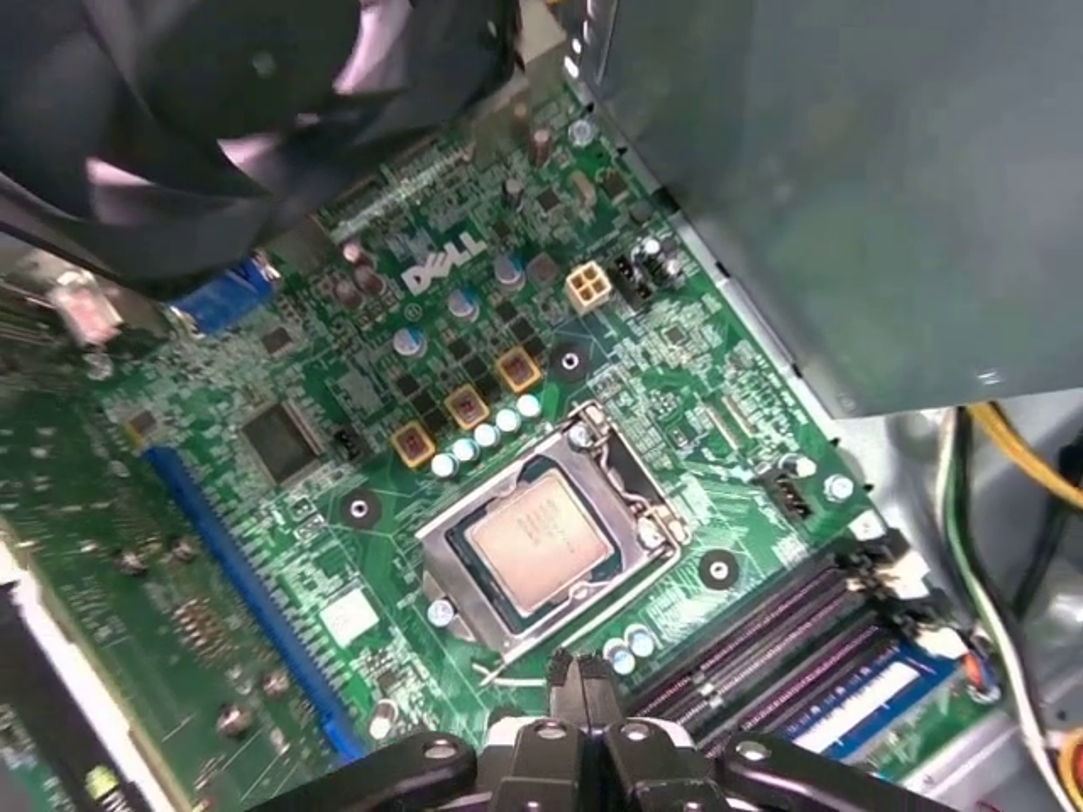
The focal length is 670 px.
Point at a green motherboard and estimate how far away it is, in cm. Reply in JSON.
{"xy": [351, 367], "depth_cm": 19.8}
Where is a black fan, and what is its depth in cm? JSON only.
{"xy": [175, 127], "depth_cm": 10.6}
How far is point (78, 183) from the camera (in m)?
0.110
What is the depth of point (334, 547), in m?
0.194
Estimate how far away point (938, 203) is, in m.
0.120
